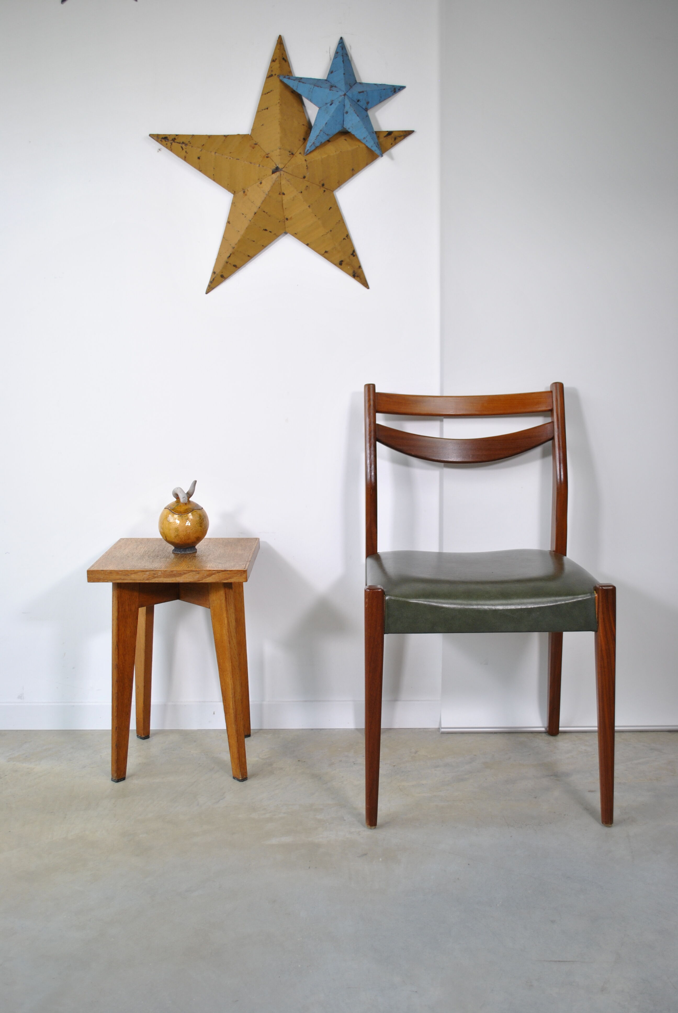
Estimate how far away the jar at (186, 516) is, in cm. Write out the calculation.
Edges: (194, 480), (194, 552)
Actual size ~ 15.7 cm
Size in the image = 552 - 480 = 72 px
Focal length ~ 1020 px
Depth = focal length * actual size / size in the image = 1020 * 15.7 / 72 = 222.4 cm
